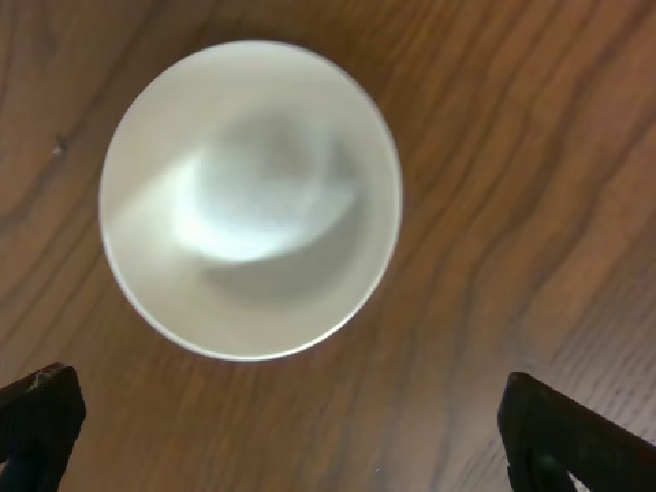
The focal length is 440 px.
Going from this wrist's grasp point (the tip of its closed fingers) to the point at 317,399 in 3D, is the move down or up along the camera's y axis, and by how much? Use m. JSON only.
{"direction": "down", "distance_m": 0.038}

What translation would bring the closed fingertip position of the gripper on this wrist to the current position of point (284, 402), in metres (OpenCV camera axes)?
(-0.011, 0.040, 0.117)

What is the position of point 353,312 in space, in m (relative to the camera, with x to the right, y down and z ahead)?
(0.008, 0.023, 0.157)

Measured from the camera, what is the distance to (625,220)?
0.616 feet

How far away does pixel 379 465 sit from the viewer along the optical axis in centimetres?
20.5

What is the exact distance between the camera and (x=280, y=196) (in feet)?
0.682

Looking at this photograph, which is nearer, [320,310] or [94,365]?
[320,310]

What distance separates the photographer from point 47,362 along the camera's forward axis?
0.232m

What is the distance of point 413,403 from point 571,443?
5.30 inches

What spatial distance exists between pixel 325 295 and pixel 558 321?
0.317 ft

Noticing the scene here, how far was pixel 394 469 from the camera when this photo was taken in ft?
0.670

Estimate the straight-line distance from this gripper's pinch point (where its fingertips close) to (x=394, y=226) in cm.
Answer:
8.3

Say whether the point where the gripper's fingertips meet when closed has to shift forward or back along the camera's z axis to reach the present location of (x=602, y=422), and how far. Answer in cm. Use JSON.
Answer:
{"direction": "back", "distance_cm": 1.9}

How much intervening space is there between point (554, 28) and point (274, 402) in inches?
8.06

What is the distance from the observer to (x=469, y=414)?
198 mm

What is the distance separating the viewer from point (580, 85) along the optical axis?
0.622 feet

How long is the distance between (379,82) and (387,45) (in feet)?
0.055

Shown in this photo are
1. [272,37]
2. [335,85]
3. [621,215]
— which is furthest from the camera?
[272,37]

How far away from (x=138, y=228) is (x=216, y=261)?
3.9cm

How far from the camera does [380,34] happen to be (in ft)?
0.661

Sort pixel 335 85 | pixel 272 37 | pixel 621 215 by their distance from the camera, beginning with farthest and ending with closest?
pixel 272 37, pixel 621 215, pixel 335 85

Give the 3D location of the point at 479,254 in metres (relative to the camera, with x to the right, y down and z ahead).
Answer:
(0.064, 0.004, 0.197)

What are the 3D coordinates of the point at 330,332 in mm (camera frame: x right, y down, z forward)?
(0, 31, 157)

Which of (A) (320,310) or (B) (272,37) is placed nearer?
(A) (320,310)

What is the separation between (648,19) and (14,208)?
0.313 meters

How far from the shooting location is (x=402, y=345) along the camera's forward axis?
0.202 metres

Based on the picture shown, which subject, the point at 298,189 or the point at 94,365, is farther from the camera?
the point at 94,365
